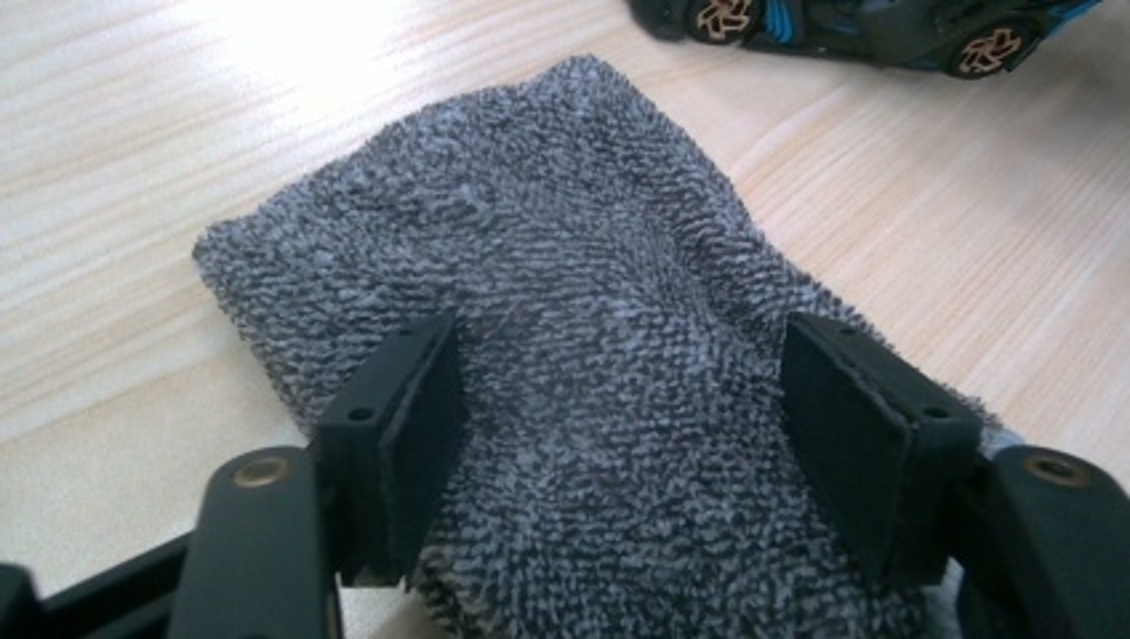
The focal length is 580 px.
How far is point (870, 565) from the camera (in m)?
0.077
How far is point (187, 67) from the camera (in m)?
0.157
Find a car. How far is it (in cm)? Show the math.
Position in the image: (856, 30)
Endpoints: (659, 39), (1046, 39)
Span in pixels = 1046 - 659 = 387 px
Actual span ≈ 12.2 cm
Depth = focal length · actual span / span in pixels = 580 · 12.2 / 387 = 18.3 cm
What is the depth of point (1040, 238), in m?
0.165
